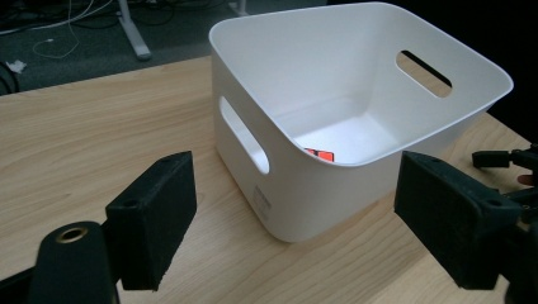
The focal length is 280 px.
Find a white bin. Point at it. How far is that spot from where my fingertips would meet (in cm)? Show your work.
Where the fingertips would meet: pixel (292, 170), depth ≈ 11.4 cm
White bin: pixel (319, 90), depth ≈ 39.8 cm
Ahead = object depth − fingertip depth = 39.8 − 11.4 = 28.4 cm
Right of the fingertips ≈ 6.3 cm
Down from the fingertips ≈ -9.7 cm
Straight-line distance = √(ahead² + right² + down²) = √(28.4² + 6.3² + (-9.7)²) = 30.7 cm
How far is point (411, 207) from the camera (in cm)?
8.8
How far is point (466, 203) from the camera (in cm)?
6.7
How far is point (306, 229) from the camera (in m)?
0.242
